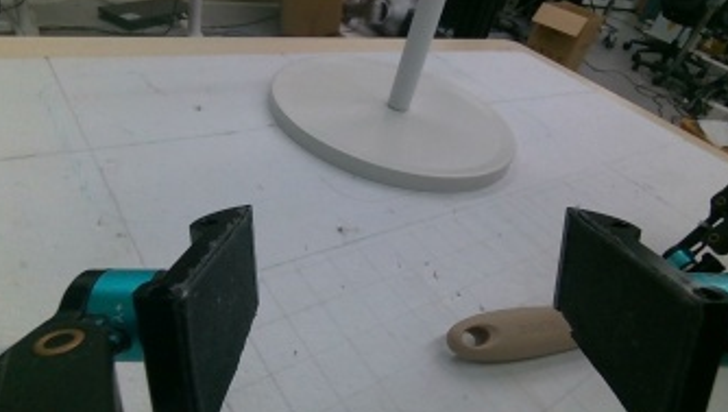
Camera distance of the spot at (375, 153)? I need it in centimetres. 33.3
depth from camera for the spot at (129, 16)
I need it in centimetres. 202.8
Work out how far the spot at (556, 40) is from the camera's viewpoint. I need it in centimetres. 284.7
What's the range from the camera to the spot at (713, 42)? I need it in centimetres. 394.4
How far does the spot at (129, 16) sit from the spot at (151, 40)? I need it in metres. 1.917
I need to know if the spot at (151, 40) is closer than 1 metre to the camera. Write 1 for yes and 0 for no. 1
